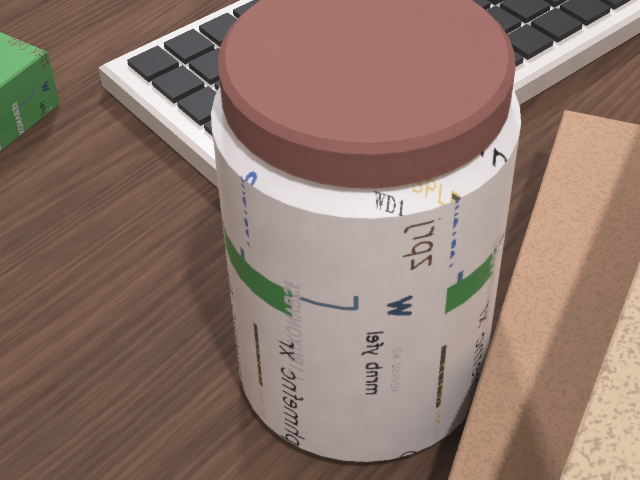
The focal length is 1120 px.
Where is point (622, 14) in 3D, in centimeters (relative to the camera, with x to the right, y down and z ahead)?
(13.7, -10.2, 50.6)

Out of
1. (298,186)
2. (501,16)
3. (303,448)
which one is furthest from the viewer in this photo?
(501,16)

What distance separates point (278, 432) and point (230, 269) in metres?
0.062

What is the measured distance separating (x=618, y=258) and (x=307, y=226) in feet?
0.446

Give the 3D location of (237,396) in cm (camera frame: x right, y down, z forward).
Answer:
(-2.8, 5.3, 38.0)

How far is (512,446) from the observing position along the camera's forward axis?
0.321m

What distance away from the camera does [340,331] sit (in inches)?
12.14

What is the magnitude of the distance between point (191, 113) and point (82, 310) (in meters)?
0.098

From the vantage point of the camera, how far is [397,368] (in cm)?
32.1

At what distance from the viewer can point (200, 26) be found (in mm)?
500

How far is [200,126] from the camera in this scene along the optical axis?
0.457 m

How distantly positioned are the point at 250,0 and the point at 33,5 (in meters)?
0.110

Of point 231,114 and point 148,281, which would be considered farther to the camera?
point 148,281

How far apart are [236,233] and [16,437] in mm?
119

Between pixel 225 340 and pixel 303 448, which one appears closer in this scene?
pixel 303 448

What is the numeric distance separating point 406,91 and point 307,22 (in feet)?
0.128

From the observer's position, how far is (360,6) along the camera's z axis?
30.4 centimetres

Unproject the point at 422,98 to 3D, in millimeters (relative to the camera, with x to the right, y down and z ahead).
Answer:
(25, -35, 276)

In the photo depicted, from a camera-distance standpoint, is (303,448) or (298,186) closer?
(298,186)

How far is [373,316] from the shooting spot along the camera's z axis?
303mm

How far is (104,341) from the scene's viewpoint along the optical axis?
39.7cm

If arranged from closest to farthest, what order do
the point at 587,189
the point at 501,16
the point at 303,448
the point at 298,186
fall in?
1. the point at 298,186
2. the point at 303,448
3. the point at 587,189
4. the point at 501,16

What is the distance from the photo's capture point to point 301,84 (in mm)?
281
